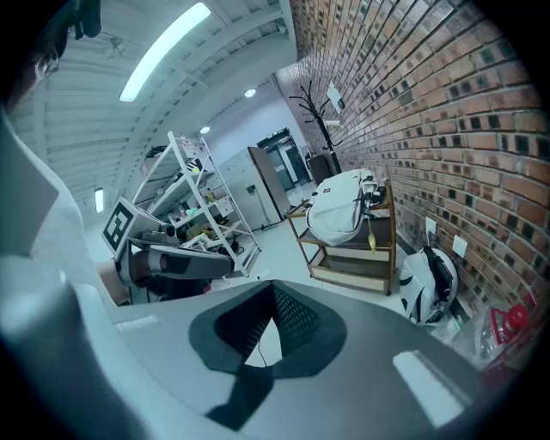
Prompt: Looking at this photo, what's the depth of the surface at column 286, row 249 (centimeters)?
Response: 184.2

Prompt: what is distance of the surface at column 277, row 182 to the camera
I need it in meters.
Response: 3.330

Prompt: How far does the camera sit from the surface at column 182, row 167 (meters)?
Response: 1.186

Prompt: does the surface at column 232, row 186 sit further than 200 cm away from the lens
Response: yes

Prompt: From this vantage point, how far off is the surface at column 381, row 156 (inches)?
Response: 32.7

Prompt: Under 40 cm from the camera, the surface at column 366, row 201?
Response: no

